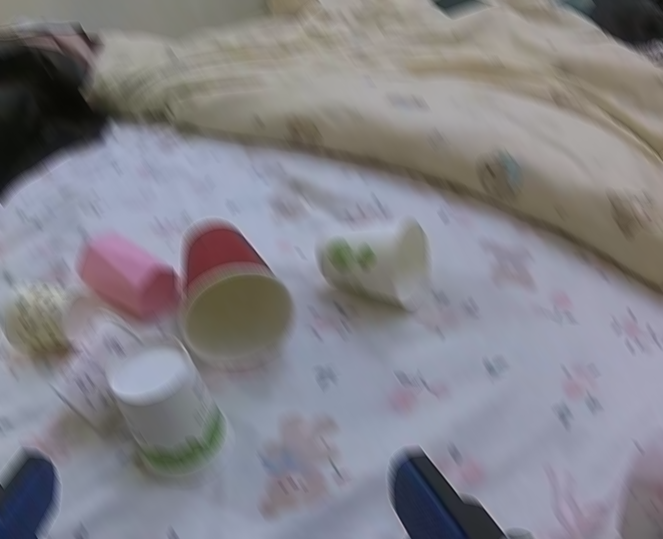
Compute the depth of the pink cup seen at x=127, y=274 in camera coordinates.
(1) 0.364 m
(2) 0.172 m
1
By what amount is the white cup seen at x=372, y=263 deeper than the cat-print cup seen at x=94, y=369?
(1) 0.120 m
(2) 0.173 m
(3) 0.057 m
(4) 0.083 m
4
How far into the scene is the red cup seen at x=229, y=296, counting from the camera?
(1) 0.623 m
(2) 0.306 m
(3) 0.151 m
2
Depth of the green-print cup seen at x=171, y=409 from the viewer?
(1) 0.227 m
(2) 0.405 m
1
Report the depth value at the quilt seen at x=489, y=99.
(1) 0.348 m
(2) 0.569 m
2
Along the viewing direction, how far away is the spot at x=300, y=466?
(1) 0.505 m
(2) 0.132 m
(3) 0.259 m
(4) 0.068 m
3
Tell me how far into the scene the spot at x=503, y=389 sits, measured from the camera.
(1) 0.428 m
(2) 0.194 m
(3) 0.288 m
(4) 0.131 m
3
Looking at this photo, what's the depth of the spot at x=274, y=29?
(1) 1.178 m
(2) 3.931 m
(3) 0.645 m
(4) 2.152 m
1
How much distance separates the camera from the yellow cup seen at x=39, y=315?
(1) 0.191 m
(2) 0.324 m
2
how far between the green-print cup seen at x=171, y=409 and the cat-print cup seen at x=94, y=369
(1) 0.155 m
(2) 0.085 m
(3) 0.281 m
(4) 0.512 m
2
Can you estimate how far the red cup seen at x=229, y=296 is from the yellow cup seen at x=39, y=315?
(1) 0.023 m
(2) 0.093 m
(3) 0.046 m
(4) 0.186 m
4
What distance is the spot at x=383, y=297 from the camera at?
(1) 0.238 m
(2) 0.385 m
2
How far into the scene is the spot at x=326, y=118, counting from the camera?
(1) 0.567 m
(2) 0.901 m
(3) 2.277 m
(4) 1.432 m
1
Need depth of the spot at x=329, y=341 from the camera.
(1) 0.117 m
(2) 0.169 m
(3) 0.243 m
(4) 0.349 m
4
